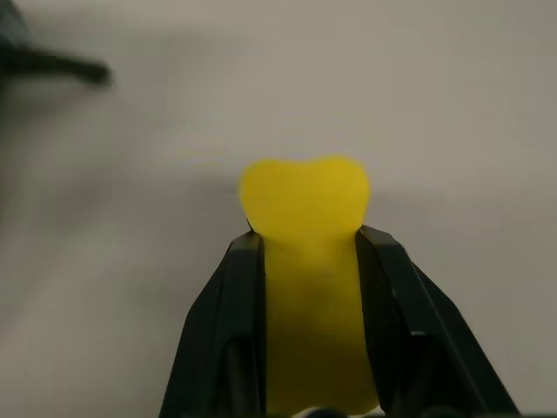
- distance the eraser at x=304, y=210 and the spot at x=278, y=390
Give it in cm. Round it.
- 5 cm
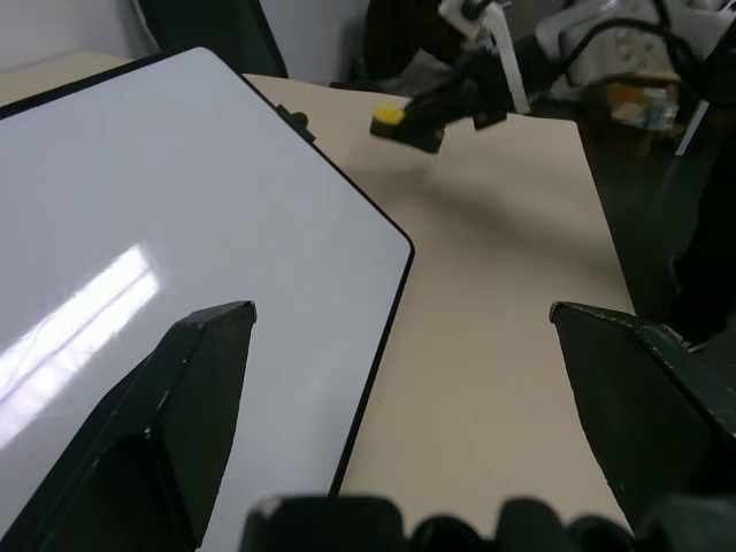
- distance the spot at x=291, y=148 and the spot at x=286, y=220
Give it in cm. Round it.
- 6 cm
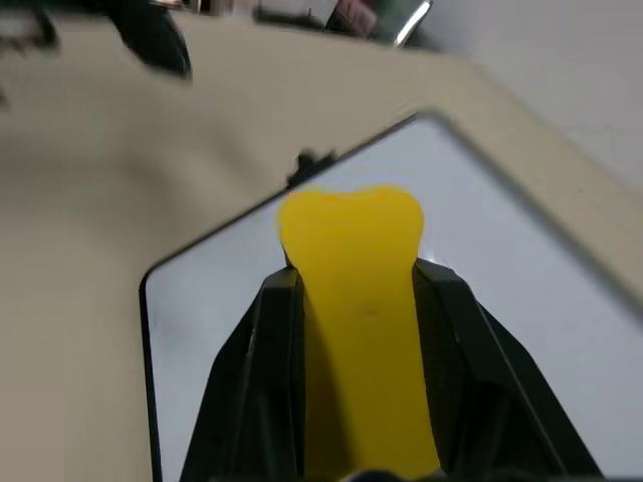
- distance the yellow eraser at x=360, y=332 and the spot at x=283, y=211
Give it in cm. Round it.
- 4 cm
